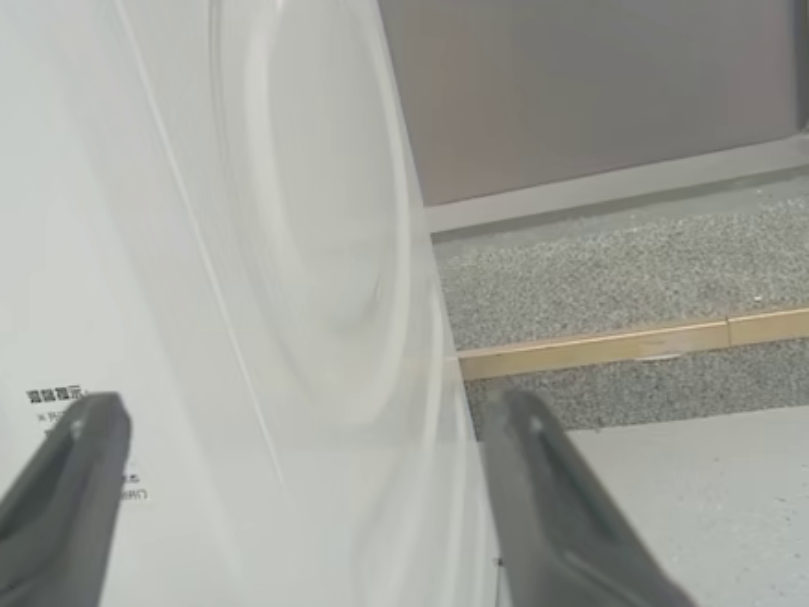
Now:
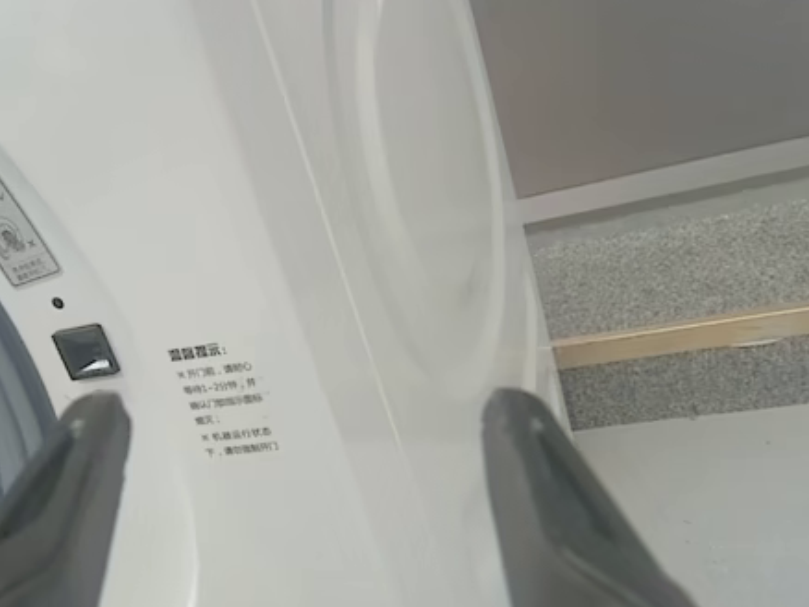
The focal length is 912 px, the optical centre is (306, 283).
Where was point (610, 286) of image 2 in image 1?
[520, 297]
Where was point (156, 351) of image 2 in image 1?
[14, 391]
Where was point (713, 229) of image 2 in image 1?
[622, 242]
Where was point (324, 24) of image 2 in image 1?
[210, 40]
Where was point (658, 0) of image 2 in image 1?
[574, 13]
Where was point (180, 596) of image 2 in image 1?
out of view
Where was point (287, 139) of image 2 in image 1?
[160, 166]
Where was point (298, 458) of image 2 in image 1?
[168, 506]
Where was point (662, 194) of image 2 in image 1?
[573, 205]
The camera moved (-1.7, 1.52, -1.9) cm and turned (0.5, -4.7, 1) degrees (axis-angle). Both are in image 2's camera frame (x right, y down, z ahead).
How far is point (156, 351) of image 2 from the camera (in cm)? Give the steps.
Same point in image 1: (14, 391)
Lens distortion: small
Without the rotation = (14, 391) rotated by (-0.5, 4.7, -1) degrees = (96, 401)
Shift in x = 96 - 156 = -60 px
Pixels from centre = 96 - 306 = -210 px
Depth = (focal length * move right - pixels from centre * move ahead) / shift = (912 * (-1.7) - (-210) * (-1.9)) / (-60) = (-1550.4 - 399) / (-60) = -1949.4 / (-60) = 32.5 cm
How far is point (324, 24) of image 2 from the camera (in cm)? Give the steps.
Same point in image 1: (210, 40)
Lens distortion: small
Without the rotation = (210, 40) rotated by (-0.5, 4.7, -1) degrees = (281, 51)
Shift in x = 281 - 324 = -43 px
Pixels from centre = 281 - 306 = -25 px
Depth = (focal length * move right - pixels from centre * move ahead) / shift = (912 * (-1.7) - (-25) * (-1.9)) / (-43) = (-1550.4 - 47.5) / (-43) = -1597.9 / (-43) = 37.2 cm
